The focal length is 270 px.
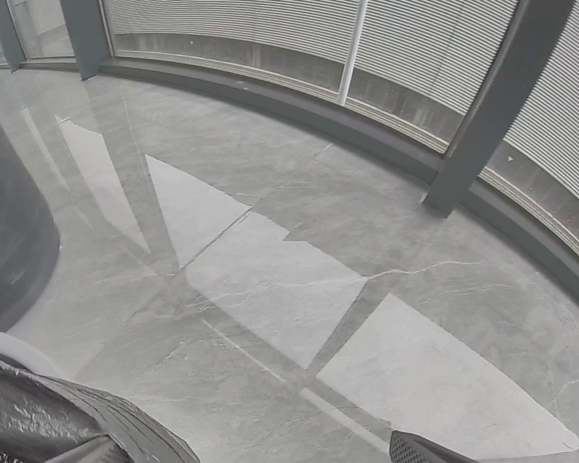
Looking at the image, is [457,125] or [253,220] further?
[457,125]

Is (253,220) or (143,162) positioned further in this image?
(143,162)

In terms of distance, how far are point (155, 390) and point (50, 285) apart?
279 millimetres

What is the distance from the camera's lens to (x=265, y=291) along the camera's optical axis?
406 millimetres

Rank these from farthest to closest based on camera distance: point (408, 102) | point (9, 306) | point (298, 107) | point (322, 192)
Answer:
point (298, 107), point (408, 102), point (322, 192), point (9, 306)

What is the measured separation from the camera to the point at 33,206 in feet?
1.07

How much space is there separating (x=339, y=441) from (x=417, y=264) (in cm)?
33.4

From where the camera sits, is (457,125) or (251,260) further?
(457,125)

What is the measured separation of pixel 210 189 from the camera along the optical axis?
550 millimetres

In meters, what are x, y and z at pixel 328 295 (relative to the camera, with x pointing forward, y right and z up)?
(0.414, 0.062, -0.096)

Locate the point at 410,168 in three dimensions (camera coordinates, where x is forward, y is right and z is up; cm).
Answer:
(67.0, 29.8, 16.2)

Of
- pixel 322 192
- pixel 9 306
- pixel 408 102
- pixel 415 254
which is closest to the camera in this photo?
pixel 9 306

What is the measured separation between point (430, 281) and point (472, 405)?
8.58 inches

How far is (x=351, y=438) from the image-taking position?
0.904 feet

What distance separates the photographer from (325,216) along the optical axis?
0.53 metres

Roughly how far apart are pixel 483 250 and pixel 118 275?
720 millimetres

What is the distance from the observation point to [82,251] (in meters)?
0.41

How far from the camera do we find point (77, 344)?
30.3cm

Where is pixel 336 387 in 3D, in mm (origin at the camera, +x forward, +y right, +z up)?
(320, 66, -199)

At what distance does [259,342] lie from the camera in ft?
1.15

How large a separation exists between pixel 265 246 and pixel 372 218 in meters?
0.23

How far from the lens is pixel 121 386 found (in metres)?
0.28

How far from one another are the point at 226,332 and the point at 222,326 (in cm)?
1.1
